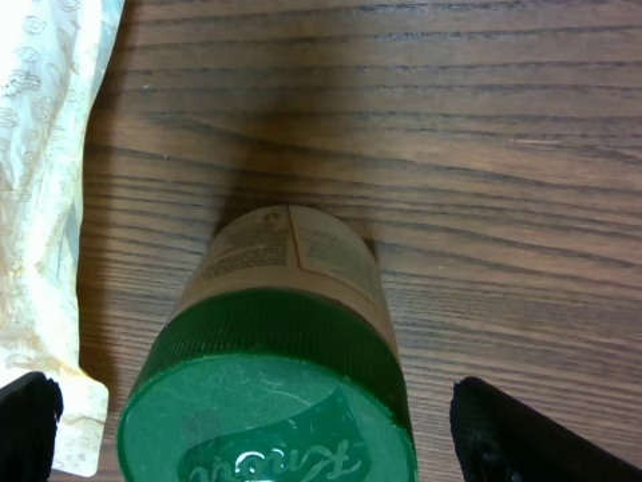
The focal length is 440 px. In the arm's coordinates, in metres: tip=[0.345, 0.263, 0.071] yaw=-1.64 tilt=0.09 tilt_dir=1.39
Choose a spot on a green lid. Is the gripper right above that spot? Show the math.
Green lid: at (268, 403)
Spot straight below the gripper: (262, 398)
Gap right in the picture ≈ 0.003 m
Gap up in the picture ≈ 0.007 m
Picture right, in the arm's axes = (cos(yaw), sin(yaw)) = (cos(-1.64), sin(-1.64)) = (-0.069, -0.998)
Picture up, in the arm's axes = (-sin(yaw), cos(yaw)) = (0.998, -0.069)
Move = gap right · picture right + gap up · picture up = 0.003 · (-0.069, -0.998) + 0.007 · (0.998, -0.069) = (0.007, -0.003) m
New position = tip + move = (0.345, 0.263) + (0.007, -0.003) = (0.352, 0.260) m
Distance to move = √(0.007² + (-0.003)²) = 0.008 m
Lined up (within 0.02 m)? 0.008 < 0.02, so yes
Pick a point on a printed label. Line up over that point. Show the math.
Printed label: at (294, 255)
Spot straight below the gripper: (262, 398)
Gap right in the picture ≈ 0.006 m
Gap up in the picture ≈ 0.020 m
Picture right, in the arm's axes = (cos(yaw), sin(yaw)) = (cos(-1.64), sin(-1.64)) = (-0.069, -0.998)
Picture up, in the arm's axes = (-sin(yaw), cos(yaw)) = (0.998, -0.069)
Move = gap right · picture right + gap up · picture up = 0.006 · (-0.069, -0.998) + 0.020 · (0.998, -0.069) = (0.020, -0.007) m
New position = tip + move = (0.345, 0.263) + (0.020, -0.007) = (0.365, 0.256) m
Distance to move = √(0.020² + (-0.007)²) = 0.021 m
Already lined up (within 0.02 m)? 0.021 ≥ 0.02, so no
